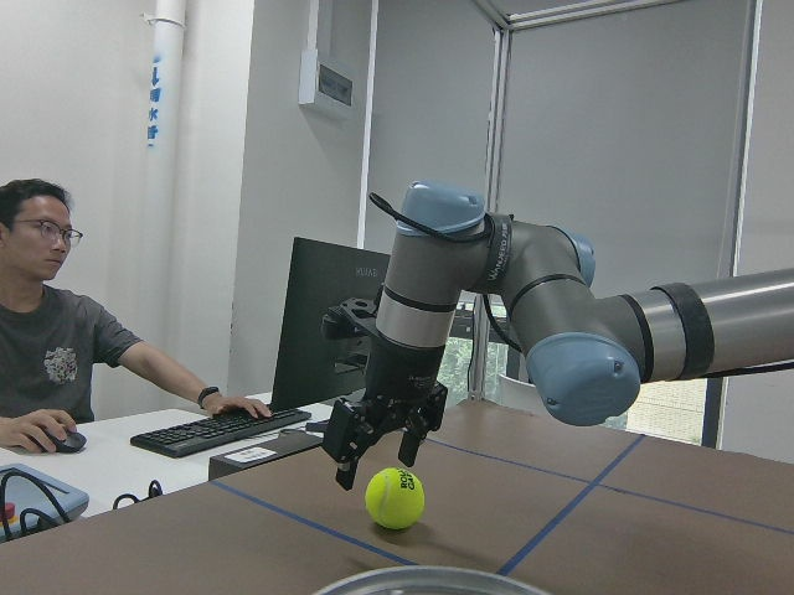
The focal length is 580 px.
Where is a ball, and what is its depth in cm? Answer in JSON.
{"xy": [396, 497], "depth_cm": 65.1}
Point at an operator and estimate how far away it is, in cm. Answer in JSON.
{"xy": [51, 336], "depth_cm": 145.0}
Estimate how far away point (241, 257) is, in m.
2.360
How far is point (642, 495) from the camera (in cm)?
84.7
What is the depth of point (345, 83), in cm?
279.4
